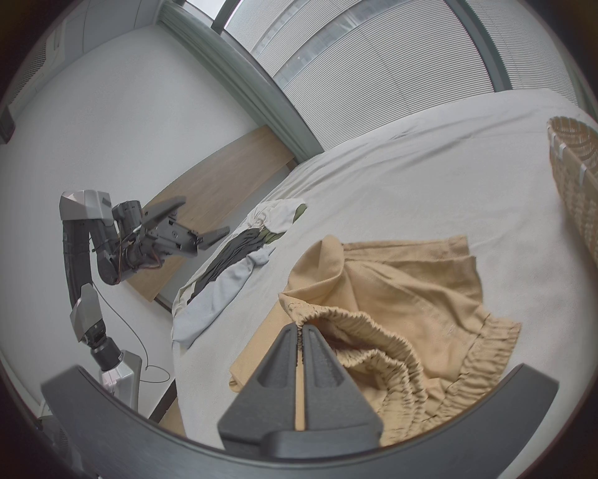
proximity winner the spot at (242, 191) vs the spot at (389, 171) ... The spot at (389, 171).
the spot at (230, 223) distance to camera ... 40.2 in.
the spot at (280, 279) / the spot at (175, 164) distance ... 43.1 in.
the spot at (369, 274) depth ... 5.6 in.
